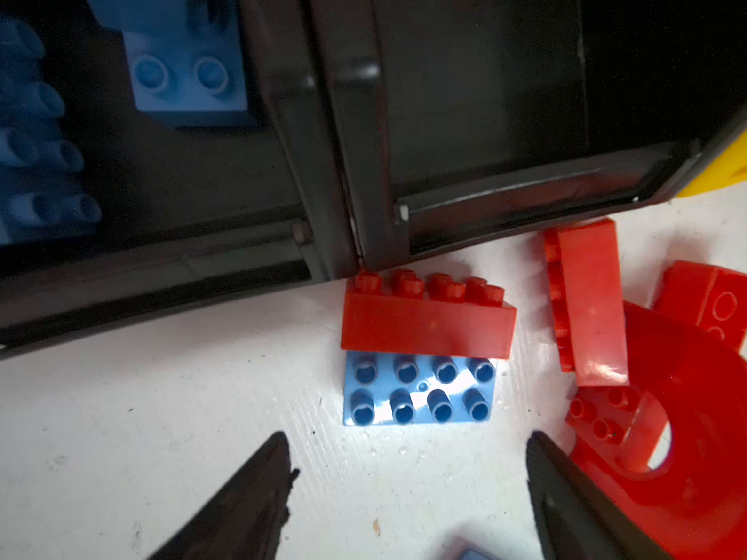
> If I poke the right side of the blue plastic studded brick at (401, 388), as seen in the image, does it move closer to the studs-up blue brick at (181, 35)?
yes
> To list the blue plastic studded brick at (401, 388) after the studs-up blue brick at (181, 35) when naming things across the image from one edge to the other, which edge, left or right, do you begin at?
left
